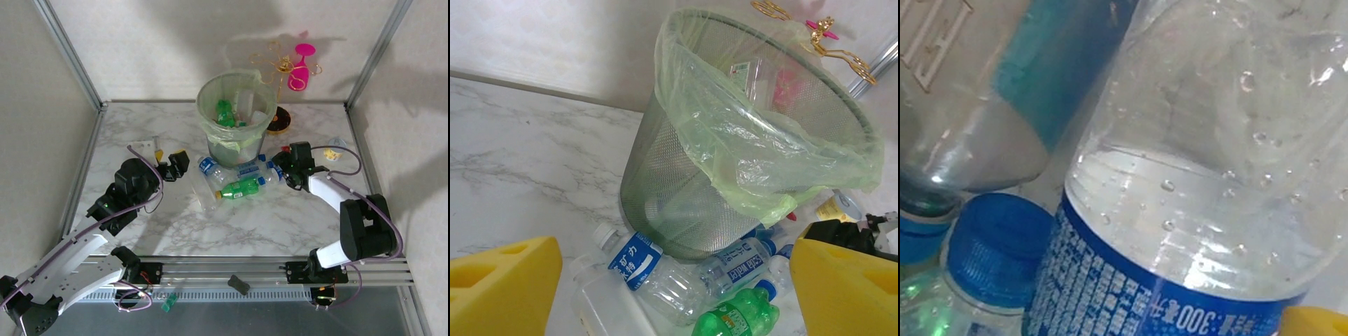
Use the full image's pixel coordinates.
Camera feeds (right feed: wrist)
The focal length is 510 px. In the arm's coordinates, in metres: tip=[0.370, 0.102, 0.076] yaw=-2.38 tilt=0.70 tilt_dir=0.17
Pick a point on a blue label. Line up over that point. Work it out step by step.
Blue label: pixel (1169, 328)
Where the gripper would land: (1099, 323)
Error right in the image ≈ 0.013 m
Error up in the image ≈ 0.001 m
Image right, in the arm's axes = (cos(yaw), sin(yaw)) = (cos(-2.38), sin(-2.38)) = (-0.724, -0.690)
Image up, in the arm's axes = (-sin(yaw), cos(yaw)) = (0.690, -0.724)
Move = error right × image right + error up × image up = 0.013 × (-0.724, -0.690) + 0.001 × (0.690, -0.724) = (-0.009, -0.010) m
New position = tip + move = (0.370, 0.102) + (-0.009, -0.010) = (0.361, 0.092) m
Length of the move = √((-0.009)² + (-0.010)²) = 0.013 m
Lined up already (within 0.02 m)? 0.013 < 0.02, so yes
